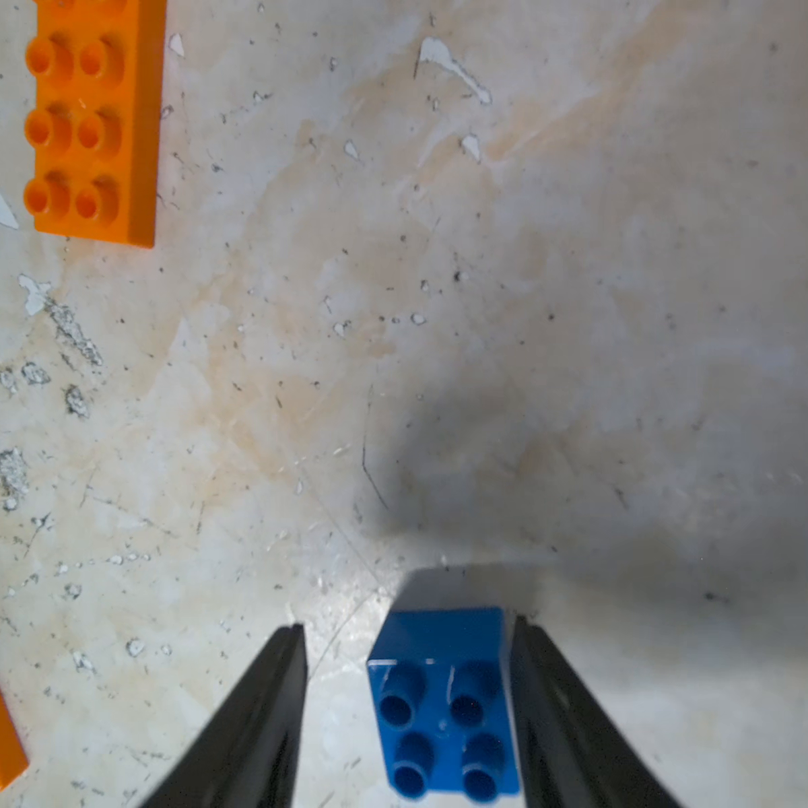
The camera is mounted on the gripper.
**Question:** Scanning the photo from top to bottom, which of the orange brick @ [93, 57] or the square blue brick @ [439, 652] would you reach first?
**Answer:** the orange brick

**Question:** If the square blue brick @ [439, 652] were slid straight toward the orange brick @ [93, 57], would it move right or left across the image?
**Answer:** left

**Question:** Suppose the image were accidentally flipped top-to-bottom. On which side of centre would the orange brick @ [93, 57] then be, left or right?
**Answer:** left

